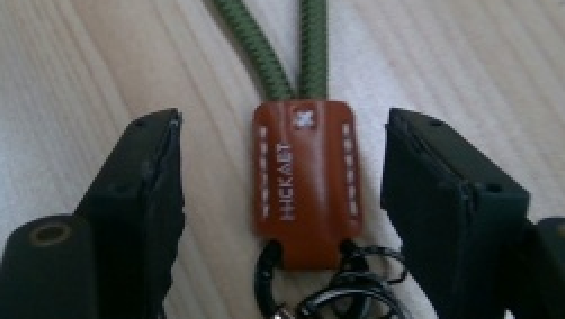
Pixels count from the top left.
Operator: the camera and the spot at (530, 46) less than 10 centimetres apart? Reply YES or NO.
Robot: NO
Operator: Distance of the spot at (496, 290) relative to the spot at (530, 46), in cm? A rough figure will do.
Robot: ~8 centimetres
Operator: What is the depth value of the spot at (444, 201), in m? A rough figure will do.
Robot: About 0.08 metres from the camera.
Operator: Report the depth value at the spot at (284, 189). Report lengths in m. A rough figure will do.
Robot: The spot at (284, 189) sits about 0.12 metres away.
